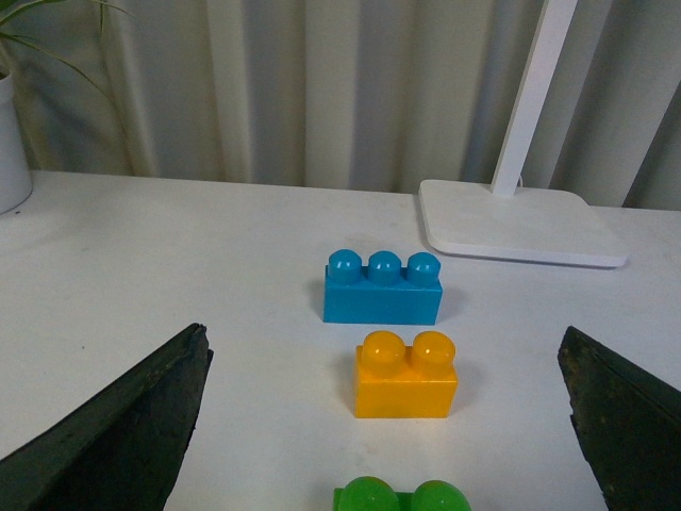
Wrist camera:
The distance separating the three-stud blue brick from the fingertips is 240 millimeters.
